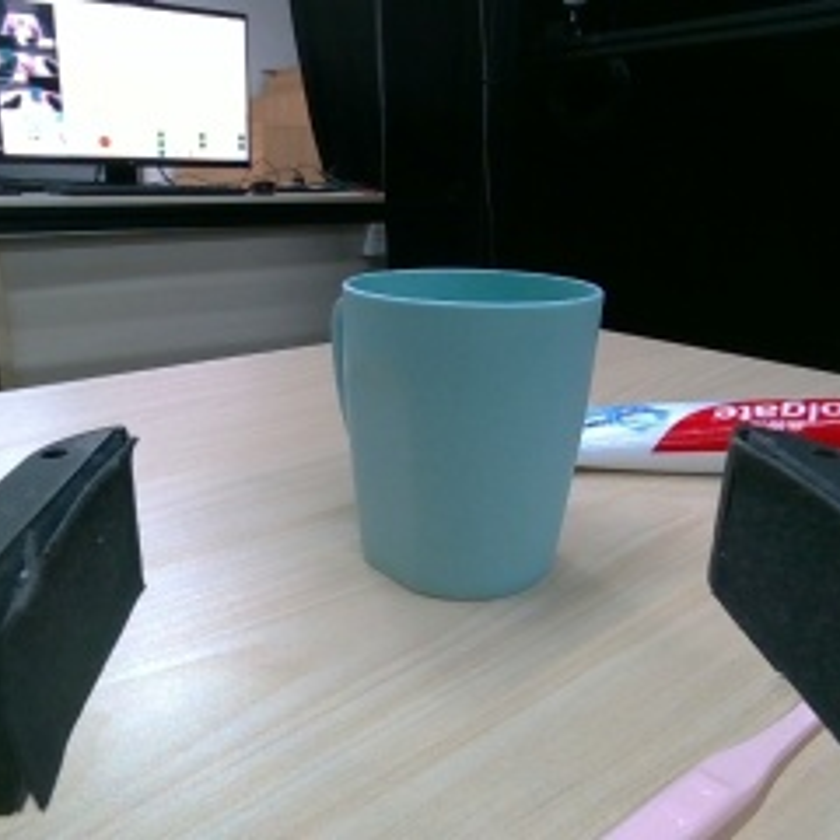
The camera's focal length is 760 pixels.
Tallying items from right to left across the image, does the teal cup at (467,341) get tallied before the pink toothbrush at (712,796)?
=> No.
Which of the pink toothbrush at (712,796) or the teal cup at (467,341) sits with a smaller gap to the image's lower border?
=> The pink toothbrush.
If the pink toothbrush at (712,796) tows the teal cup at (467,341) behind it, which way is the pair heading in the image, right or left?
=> Right.
